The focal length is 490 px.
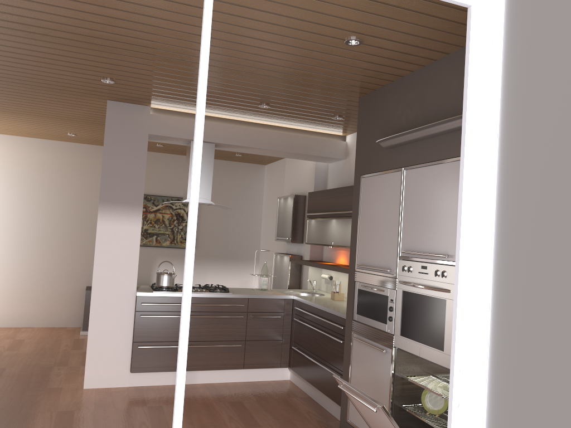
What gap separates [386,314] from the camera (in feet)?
11.4

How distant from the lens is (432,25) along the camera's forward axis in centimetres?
265

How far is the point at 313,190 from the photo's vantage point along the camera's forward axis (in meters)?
5.98

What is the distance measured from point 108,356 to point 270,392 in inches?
62.0

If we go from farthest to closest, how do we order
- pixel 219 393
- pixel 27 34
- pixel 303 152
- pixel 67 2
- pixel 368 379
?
1. pixel 303 152
2. pixel 219 393
3. pixel 368 379
4. pixel 27 34
5. pixel 67 2

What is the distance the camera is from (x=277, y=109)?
4.62 meters

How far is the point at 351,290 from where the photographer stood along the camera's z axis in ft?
13.0

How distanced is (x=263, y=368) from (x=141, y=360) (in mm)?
1257

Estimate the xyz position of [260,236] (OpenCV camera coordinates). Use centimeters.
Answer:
(-41, 38, 826)

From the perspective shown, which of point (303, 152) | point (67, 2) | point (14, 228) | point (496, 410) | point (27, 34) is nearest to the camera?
point (496, 410)

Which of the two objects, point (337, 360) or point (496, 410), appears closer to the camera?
point (496, 410)

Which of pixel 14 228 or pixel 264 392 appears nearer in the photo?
pixel 264 392

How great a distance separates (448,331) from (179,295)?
2780 mm

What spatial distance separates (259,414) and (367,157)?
2334mm

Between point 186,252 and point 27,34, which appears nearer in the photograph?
point 186,252

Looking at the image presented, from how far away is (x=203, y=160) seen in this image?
5.07 meters

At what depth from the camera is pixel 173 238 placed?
7.75m

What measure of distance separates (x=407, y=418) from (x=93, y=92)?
3.73m

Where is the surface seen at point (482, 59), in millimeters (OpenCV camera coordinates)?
(784, -615, 1967)

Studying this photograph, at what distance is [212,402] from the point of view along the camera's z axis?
443 centimetres

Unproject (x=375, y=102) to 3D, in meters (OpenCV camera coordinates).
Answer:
(0.70, -0.86, 3.83)

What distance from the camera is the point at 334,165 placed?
5.81 metres

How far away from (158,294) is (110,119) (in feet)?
5.67
